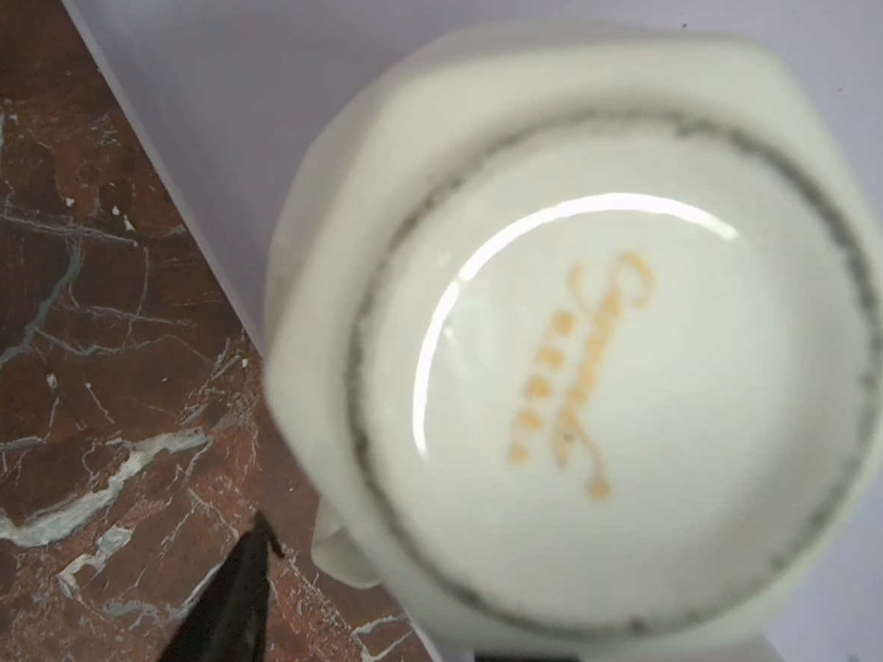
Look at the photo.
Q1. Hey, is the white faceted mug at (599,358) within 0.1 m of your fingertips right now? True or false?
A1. true

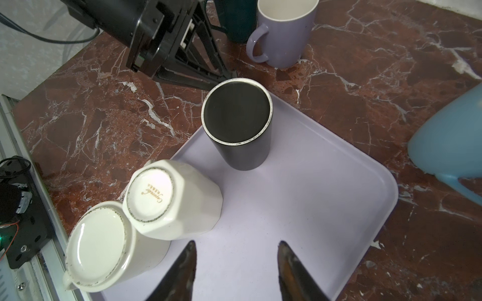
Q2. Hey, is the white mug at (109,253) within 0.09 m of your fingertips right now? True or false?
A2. false

